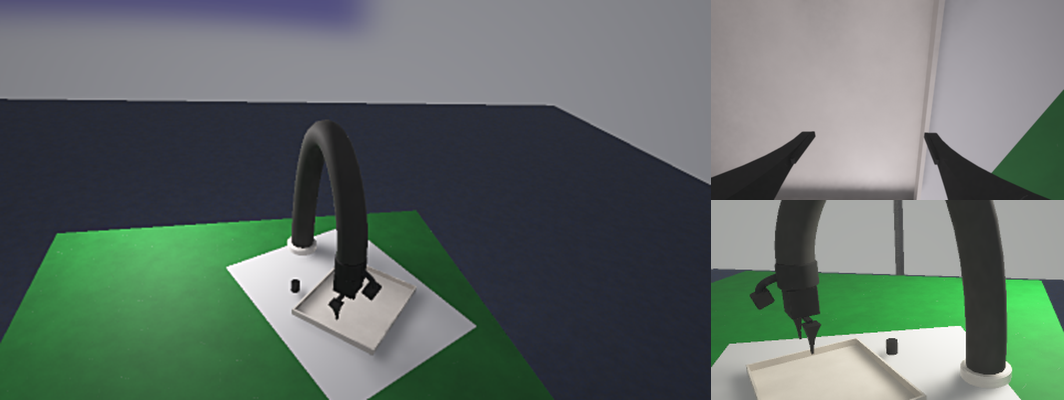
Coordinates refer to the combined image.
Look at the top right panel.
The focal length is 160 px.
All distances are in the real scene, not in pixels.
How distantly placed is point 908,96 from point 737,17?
0.153m

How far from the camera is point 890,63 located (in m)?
0.135

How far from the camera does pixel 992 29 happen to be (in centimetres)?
12.8

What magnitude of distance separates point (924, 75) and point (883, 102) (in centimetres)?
4.5

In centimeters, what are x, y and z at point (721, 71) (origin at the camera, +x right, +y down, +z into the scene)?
(-14.7, -2.5, 13.8)

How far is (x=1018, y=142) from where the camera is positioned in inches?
6.59

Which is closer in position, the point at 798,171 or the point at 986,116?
the point at 986,116

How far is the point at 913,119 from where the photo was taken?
0.505 feet

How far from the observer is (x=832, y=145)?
0.165 meters

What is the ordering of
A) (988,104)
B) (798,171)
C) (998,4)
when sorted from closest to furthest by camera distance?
(998,4) < (988,104) < (798,171)

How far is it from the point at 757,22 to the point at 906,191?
0.223 meters

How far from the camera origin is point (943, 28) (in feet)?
0.420

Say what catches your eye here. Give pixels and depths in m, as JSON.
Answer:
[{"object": "tray", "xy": [827, 91], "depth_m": 0.144}]

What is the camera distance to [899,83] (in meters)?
0.142

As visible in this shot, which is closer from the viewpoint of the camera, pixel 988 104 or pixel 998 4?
pixel 998 4

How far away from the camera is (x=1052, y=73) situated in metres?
0.141

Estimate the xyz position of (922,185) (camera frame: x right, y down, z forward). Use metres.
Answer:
(0.043, 0.104, 0.189)

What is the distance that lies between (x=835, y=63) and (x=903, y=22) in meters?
0.066
